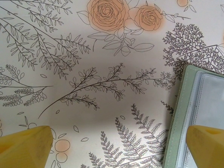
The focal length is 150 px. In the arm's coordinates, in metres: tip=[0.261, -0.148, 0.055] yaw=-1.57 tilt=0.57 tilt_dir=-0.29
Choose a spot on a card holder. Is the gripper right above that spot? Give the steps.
Card holder: pixel (211, 100)
Spot straight below the gripper: (116, 119)
Error right in the image ≈ 0.091 m
Error up in the image ≈ 0.016 m
Image right, in the arm's axes = (cos(yaw), sin(yaw)) = (cos(-1.57), sin(-1.57)) = (0.001, -1.000)
Image up, in the arm's axes = (-sin(yaw), cos(yaw)) = (1.000, 0.001)
Move = error right · image right + error up · image up = 0.091 · (0.001, -1.000) + 0.016 · (1.000, 0.001) = (0.016, -0.091) m
Goal = tip + move = (0.261, -0.148) + (0.016, -0.091) = (0.277, -0.239) m
Distance to move = √(0.016² + (-0.091)²) = 0.092 m
Lined up (within 0.02 m)? 0.092 ≥ 0.02, so no
